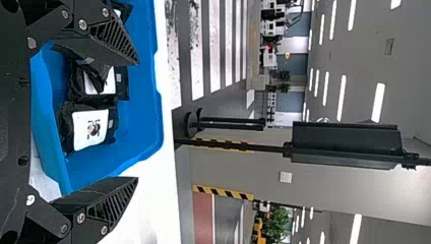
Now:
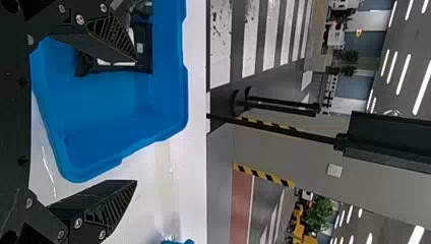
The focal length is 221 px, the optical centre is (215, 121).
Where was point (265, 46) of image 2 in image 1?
[211, 69]
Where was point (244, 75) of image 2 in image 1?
[194, 98]
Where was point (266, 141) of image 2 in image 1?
[222, 159]
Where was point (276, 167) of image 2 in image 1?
[234, 182]
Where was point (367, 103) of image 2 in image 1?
[302, 114]
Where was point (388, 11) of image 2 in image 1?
[307, 37]
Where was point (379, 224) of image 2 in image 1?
[327, 220]
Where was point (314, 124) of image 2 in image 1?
[262, 137]
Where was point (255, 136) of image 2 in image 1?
[211, 155]
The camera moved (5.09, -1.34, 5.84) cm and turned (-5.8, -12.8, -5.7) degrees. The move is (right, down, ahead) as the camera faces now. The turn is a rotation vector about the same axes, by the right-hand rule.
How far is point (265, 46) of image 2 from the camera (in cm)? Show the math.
In image 1: (211, 69)
Lens distortion: small
With the camera's turn undone = (211, 69) rotated by (5.8, 12.8, 5.7) degrees = (268, 45)
Shift in x = 268 - 265 = 3 px, too small to triangulate
Depth: about 316.0 cm
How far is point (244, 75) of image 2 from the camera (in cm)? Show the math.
In image 1: (194, 98)
Lens distortion: small
With the camera's turn undone = (194, 98) rotated by (5.8, 12.8, 5.7) degrees = (247, 75)
Shift in x = 247 - 244 = 3 px, too small to triangulate
Depth: about 271.1 cm
